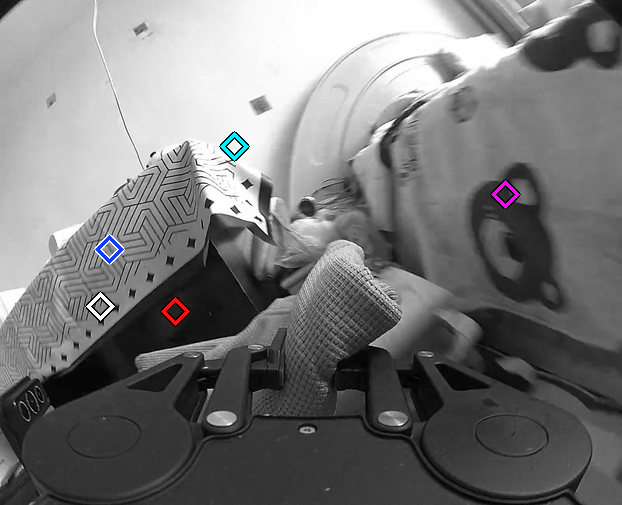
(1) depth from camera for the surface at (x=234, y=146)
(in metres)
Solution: 1.103
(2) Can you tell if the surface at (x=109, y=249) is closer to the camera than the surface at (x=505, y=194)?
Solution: no
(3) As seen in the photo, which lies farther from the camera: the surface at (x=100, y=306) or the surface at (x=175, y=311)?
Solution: surface at (x=175, y=311)
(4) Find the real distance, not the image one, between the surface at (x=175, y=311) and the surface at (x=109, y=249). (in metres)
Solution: 0.193
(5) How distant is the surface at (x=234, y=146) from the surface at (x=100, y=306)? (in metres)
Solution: 0.868
